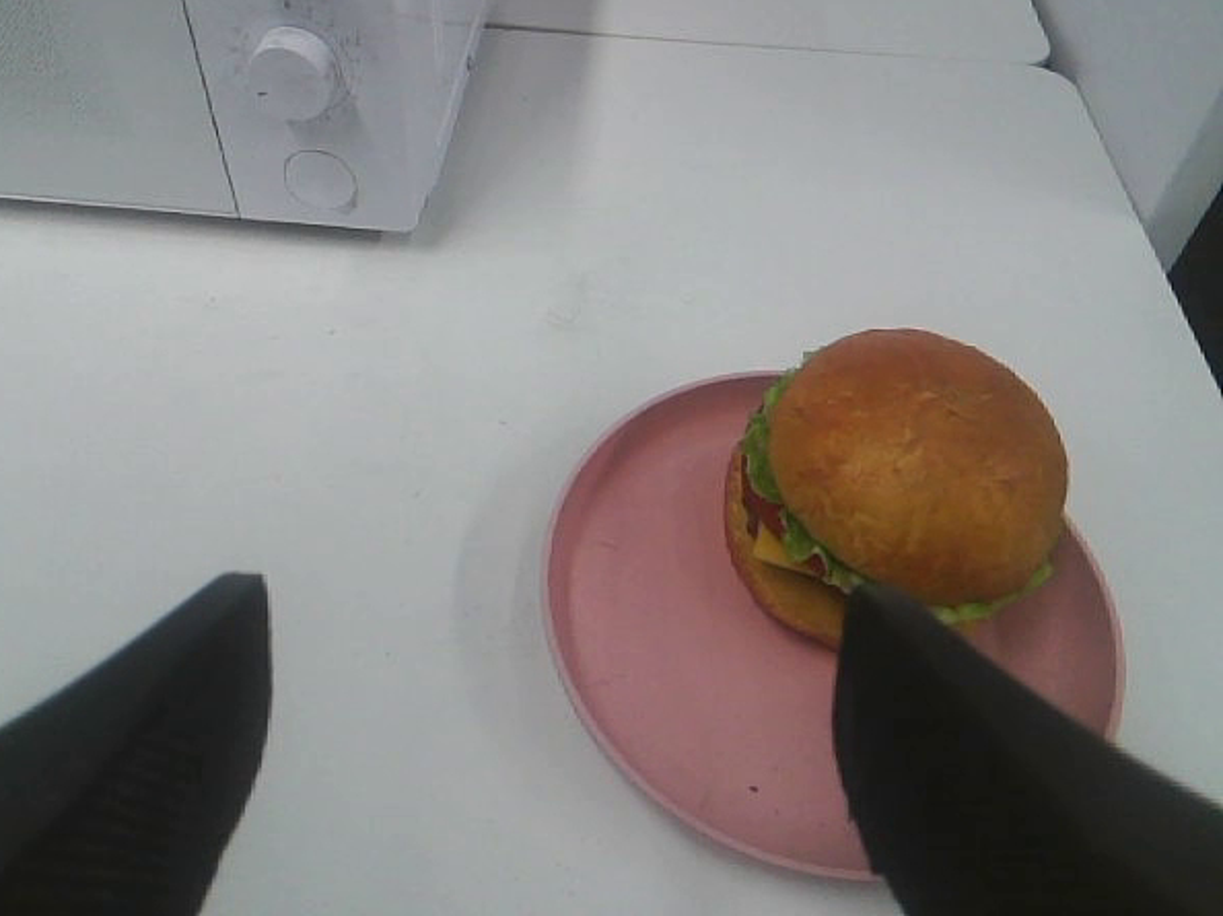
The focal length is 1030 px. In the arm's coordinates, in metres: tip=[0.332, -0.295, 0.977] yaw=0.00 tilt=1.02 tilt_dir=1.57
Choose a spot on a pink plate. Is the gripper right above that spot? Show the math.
Pink plate: pixel (703, 698)
Going straight down, the gripper lands: below the image
Error right in the image ≈ 0.053 m
Error up in the image ≈ 0.087 m
Image right, in the arm's axes = (cos(yaw), sin(yaw)) = (cos(0.00), sin(0.00)) = (1.000, 0.000)
Image up, in the arm's axes = (-sin(yaw), cos(yaw)) = (0.000, 1.000)
Move = error right × image right + error up × image up = 0.053 × (1.000, 0.000) + 0.087 × (0.000, 1.000) = (0.053, 0.087) m
Target = tip + move = (0.332, -0.295) + (0.053, 0.087) = (0.385, -0.208) m
Length of the move = √(0.053² + 0.087²) = 0.102 m
Lined up (within 0.02 m)? 0.102 ≥ 0.02, so no
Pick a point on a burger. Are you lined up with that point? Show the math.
Burger: pixel (900, 462)
Going straight down, the gripper lands: below the image
Error right in the image ≈ 0.111 m
Error up in the image ≈ 0.132 m
Image right, in the arm's axes = (cos(yaw), sin(yaw)) = (cos(0.00), sin(0.00)) = (1.000, 0.000)
Image up, in the arm's axes = (-sin(yaw), cos(yaw)) = (0.000, 1.000)
Move = error right × image right + error up × image up = 0.111 × (1.000, 0.000) + 0.132 × (0.000, 1.000) = (0.111, 0.132) m
Target = tip + move = (0.332, -0.295) + (0.111, 0.132) = (0.443, -0.163) m
Length of the move = √(0.111² + 0.132²) = 0.172 m
Lined up (within 0.02 m)? 0.172 ≥ 0.02, so no
